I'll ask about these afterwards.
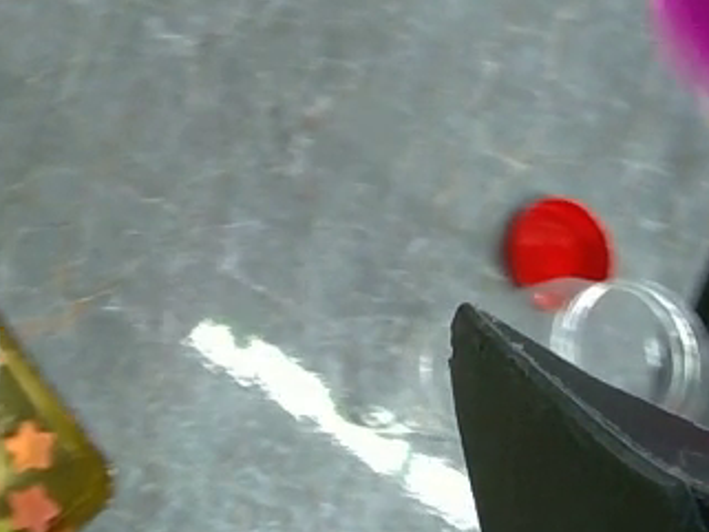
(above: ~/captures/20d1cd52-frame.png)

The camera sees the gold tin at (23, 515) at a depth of 36.1 centimeters.
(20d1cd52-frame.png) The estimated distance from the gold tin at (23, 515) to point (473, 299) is 25.7 centimeters.
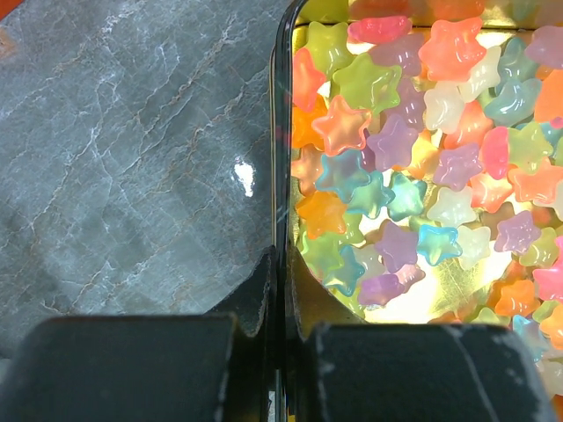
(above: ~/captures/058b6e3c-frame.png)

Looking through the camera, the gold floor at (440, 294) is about 16.3 centimeters away.
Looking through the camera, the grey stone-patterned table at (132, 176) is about 17.5 centimeters away.
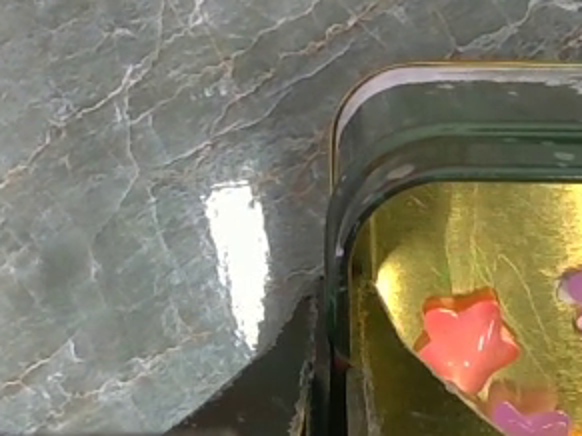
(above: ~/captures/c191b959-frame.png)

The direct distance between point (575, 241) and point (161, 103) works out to 10.3 centimeters.
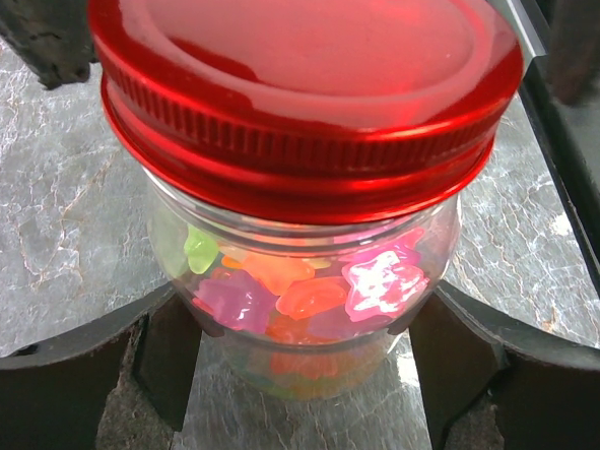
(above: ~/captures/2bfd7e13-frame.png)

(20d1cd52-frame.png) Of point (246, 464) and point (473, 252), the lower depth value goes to point (246, 464).
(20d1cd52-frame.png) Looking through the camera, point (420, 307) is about 47.2 centimeters away.
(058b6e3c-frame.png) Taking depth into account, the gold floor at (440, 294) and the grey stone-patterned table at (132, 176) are 16.2 centimeters apart.
